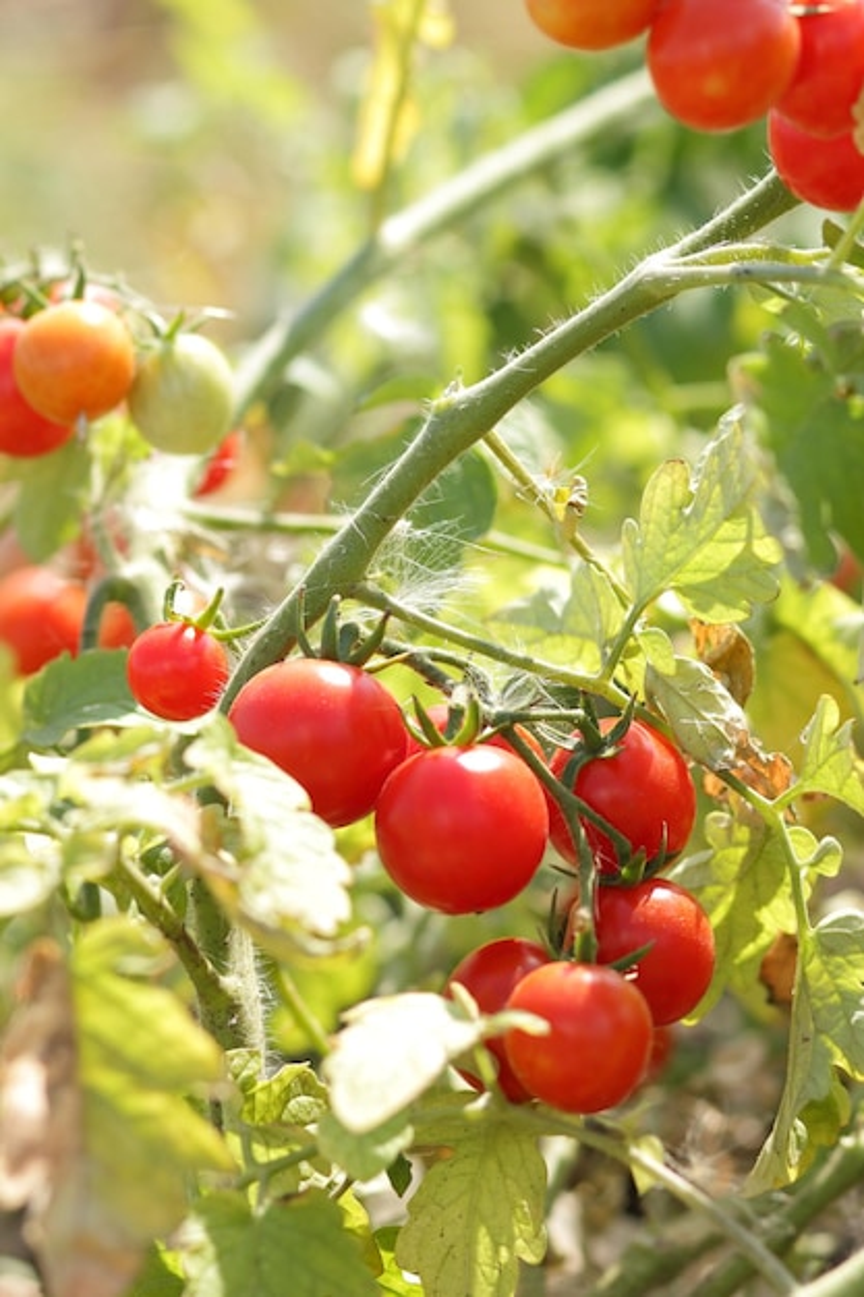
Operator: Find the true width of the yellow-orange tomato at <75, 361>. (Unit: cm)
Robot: I'd say 2.6 centimetres.
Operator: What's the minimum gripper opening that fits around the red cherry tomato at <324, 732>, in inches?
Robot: About 1.1 inches, judging by the image.
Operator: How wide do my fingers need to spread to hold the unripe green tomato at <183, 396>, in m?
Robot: roughly 0.025 metres
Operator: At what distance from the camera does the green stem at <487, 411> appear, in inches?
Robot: I'd say 18.7 inches.
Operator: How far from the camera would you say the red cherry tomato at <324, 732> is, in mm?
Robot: It's about 451 millimetres away.
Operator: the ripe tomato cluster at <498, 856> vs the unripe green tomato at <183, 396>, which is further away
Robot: The unripe green tomato.
